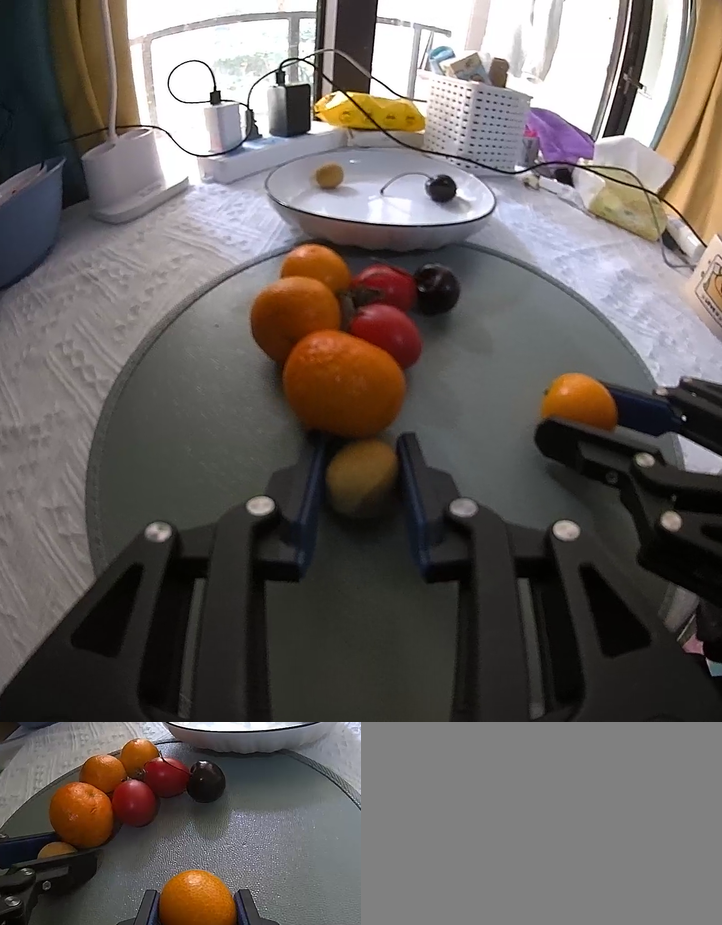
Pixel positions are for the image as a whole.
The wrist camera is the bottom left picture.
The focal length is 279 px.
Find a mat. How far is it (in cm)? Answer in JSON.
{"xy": [290, 845], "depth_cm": 14.9}
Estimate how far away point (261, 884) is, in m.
0.136
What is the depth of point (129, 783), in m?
0.175
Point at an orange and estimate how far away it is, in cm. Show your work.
Location: (198, 912)
Opposite edges: (159, 912), (236, 912)
Span in the image = 236 − 159 = 77 px
True span ≈ 3.0 cm
Distance = focal length × true span ÷ span in the image = 279 × 3.0 ÷ 77 = 10.9 cm
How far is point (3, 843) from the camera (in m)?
0.140
